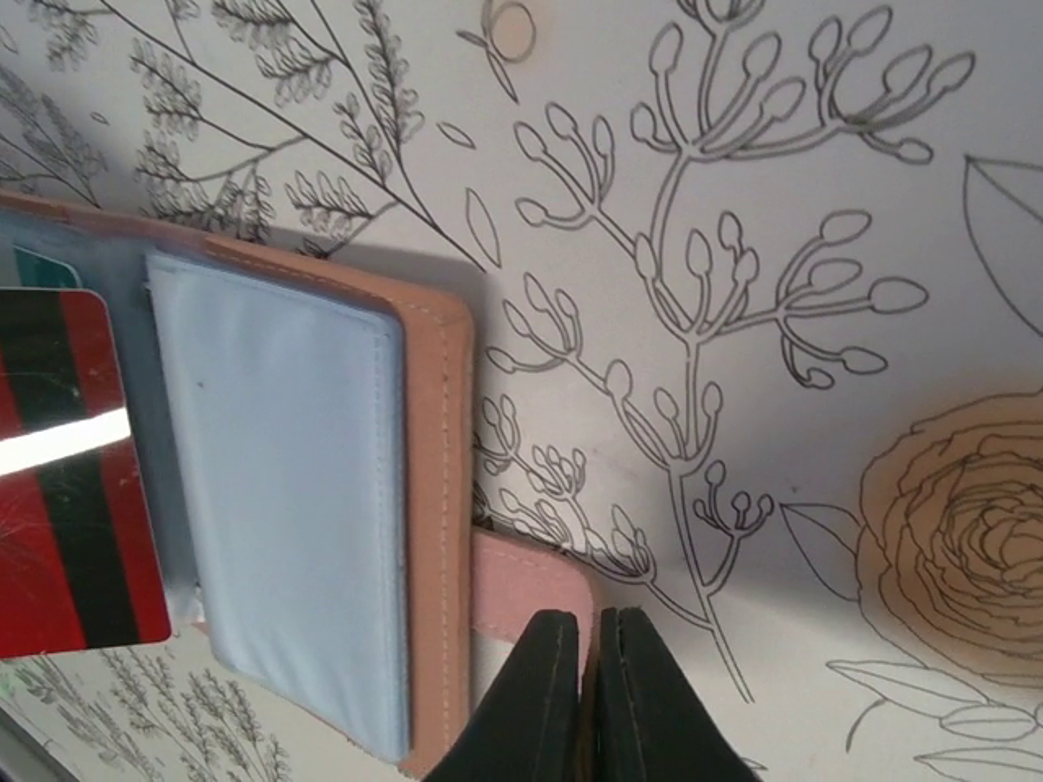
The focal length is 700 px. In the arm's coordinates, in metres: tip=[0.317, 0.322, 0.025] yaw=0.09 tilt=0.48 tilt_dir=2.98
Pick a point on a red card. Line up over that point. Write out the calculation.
Red card: at (22, 566)
Spot straight below the gripper: (646, 586)
Offset right in the image ≈ -0.122 m
Offset up in the image ≈ -0.012 m, after correcting for the viewing angle (in raw pixels, the point is above the landing spot)
Image right, in the arm's axes = (cos(yaw), sin(yaw)) = (cos(0.09), sin(0.09)) = (0.996, 0.090)
Image up, in the arm's axes = (-sin(yaw), cos(yaw)) = (-0.090, 0.996)
Move = offset right × image right + offset up × image up = -0.122 × (0.996, 0.090) + (-0.012) × (-0.090, 0.996) = (-0.120, -0.023) m
New position = tip + move = (0.317, 0.322) + (-0.120, -0.023) = (0.197, 0.299) m
Length of the move = √((-0.120)² + (-0.023)²) = 0.122 m
Lined up before the move (within 0.02 m)? 0.122 ≥ 0.02, so no
